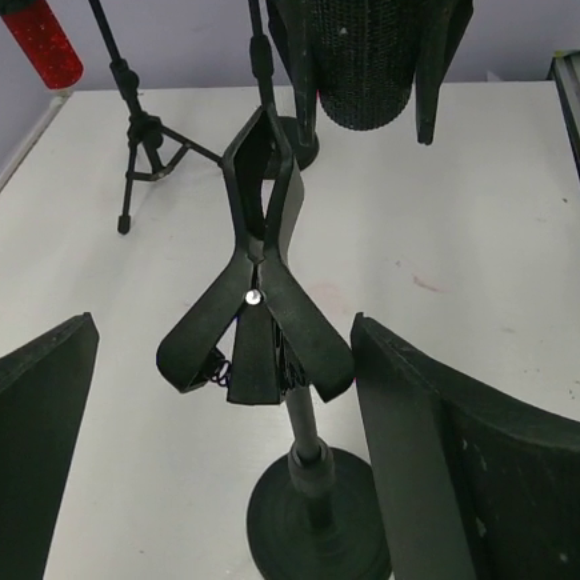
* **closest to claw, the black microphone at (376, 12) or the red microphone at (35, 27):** the black microphone
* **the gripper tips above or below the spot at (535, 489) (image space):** above
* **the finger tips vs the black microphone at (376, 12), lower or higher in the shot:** lower
